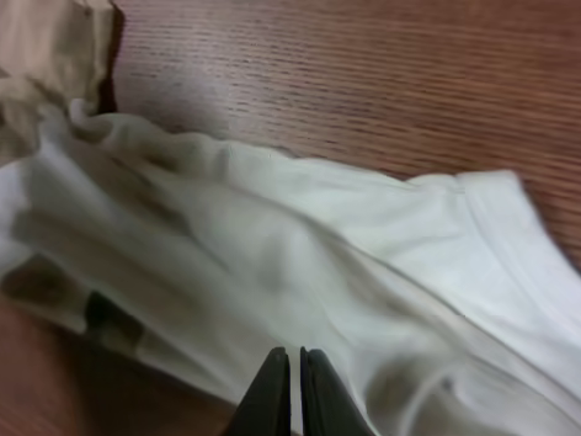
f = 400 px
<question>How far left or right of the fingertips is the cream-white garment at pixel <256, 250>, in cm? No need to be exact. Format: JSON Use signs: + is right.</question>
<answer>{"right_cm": -2}</answer>
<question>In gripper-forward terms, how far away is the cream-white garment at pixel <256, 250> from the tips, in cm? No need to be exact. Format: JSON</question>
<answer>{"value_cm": 6}</answer>
